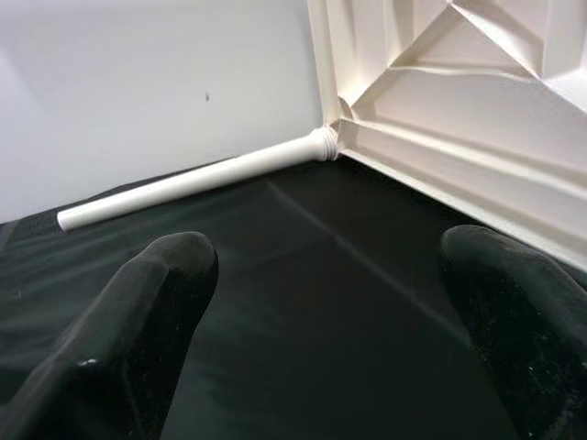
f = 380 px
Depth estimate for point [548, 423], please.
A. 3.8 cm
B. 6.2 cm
B
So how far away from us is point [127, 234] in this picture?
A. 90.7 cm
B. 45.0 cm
B
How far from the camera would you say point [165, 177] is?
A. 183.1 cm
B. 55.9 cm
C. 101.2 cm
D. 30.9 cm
B
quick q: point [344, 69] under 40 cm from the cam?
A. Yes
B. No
B
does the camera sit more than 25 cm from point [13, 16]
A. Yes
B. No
A
